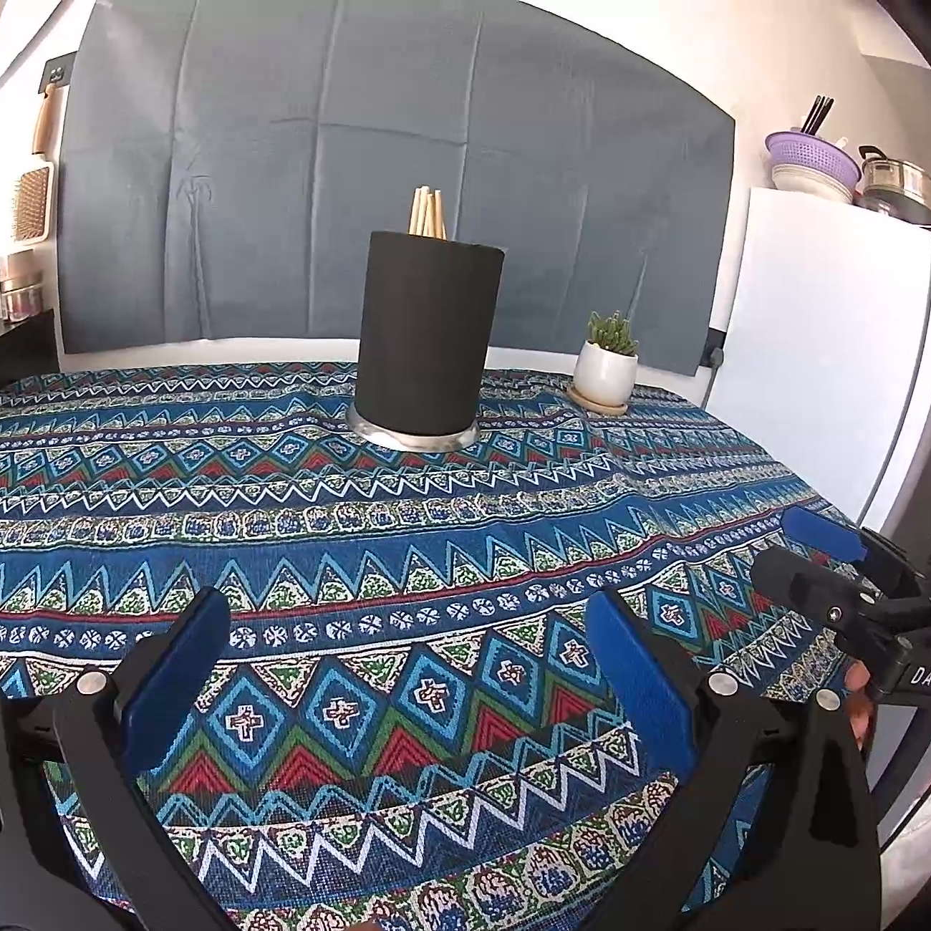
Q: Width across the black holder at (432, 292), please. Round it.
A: About 0.10 meters.
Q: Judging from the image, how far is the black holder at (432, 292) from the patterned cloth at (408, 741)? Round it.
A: About 0.27 meters.
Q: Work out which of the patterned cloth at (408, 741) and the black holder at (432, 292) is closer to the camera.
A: The patterned cloth.
